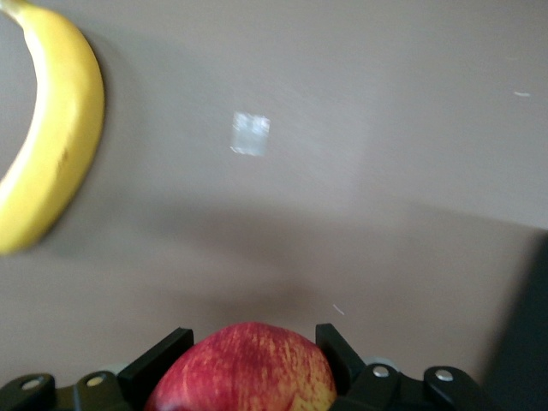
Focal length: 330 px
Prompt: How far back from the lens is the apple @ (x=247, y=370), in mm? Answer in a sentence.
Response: Measured from the camera, the apple @ (x=247, y=370) is 96 millimeters away.

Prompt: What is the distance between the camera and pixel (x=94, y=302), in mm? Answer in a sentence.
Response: The estimated depth of pixel (x=94, y=302) from the camera is 274 millimeters.

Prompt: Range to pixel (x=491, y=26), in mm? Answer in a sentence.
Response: Along the camera's viewing axis, pixel (x=491, y=26) is 251 millimeters out.

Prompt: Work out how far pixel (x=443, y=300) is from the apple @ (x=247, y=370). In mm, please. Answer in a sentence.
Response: The apple @ (x=247, y=370) lies at a distance from pixel (x=443, y=300) of about 231 millimeters.

